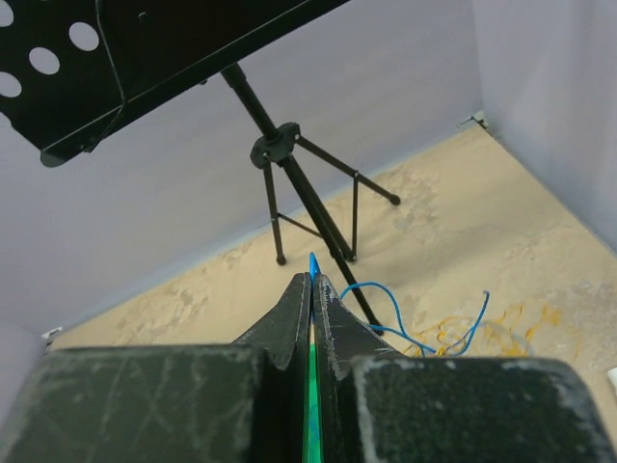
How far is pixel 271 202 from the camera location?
583 millimetres

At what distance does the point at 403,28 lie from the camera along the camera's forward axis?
2.086ft

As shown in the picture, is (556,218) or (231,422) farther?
(556,218)

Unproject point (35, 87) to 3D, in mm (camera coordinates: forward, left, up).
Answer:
(337, 253, 135)

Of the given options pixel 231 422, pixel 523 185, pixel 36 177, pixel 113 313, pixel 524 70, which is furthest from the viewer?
pixel 113 313

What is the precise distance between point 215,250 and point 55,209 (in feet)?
1.05

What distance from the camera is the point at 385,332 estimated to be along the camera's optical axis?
1.922 ft

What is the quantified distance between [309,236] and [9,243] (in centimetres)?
60.9

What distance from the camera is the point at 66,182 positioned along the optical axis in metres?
0.70

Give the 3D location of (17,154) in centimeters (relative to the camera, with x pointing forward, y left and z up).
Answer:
(64.4, 51.3, 14.2)

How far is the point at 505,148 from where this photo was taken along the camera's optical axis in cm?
74.5

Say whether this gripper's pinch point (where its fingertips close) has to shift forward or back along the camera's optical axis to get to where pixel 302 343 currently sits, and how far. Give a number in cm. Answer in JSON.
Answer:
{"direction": "back", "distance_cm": 6.9}

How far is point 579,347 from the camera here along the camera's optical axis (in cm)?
46.8

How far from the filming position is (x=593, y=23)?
1.355 ft

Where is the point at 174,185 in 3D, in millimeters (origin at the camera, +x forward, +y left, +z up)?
(754, 281, 103)

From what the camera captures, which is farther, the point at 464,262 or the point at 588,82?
the point at 464,262

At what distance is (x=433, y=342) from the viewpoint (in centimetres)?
54.7

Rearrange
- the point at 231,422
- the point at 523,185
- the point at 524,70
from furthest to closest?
the point at 523,185
the point at 524,70
the point at 231,422

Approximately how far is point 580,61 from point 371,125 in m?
0.36

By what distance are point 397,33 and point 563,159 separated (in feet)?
1.11

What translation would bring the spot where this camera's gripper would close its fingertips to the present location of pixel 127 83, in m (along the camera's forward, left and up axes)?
(0.194, 0.171, 0.158)

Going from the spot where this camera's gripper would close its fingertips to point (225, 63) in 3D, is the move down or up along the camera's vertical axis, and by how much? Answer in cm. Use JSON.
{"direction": "up", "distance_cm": 17.2}

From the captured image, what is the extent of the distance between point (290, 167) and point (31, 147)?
491mm

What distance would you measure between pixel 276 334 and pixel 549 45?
22.98 inches

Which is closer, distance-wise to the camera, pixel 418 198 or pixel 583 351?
pixel 583 351

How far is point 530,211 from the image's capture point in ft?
1.97

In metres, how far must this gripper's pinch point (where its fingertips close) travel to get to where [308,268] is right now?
0.57
